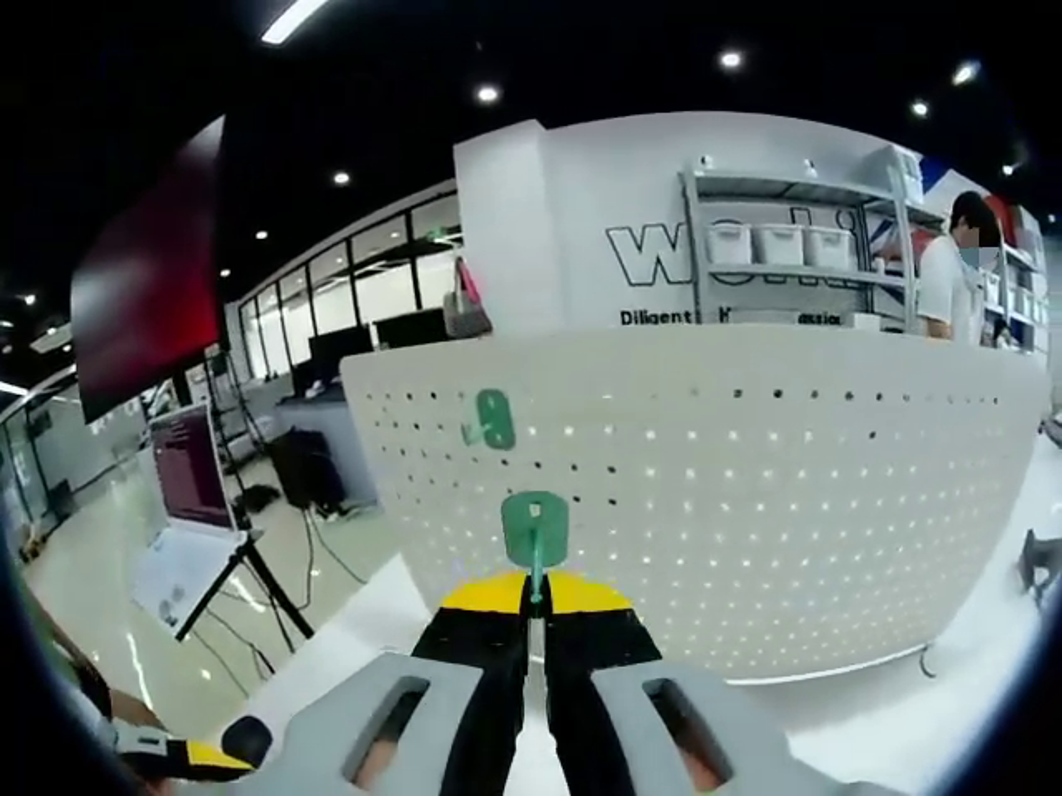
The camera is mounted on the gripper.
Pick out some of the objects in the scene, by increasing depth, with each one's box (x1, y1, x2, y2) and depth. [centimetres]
white storage bin: [753, 224, 803, 265], 144.9 cm
white storage bin: [705, 224, 753, 265], 159.0 cm
black computer monitor: [292, 358, 319, 398], 226.0 cm
black computer monitor: [309, 327, 373, 385], 235.9 cm
black computer monitor: [377, 308, 451, 348], 337.6 cm

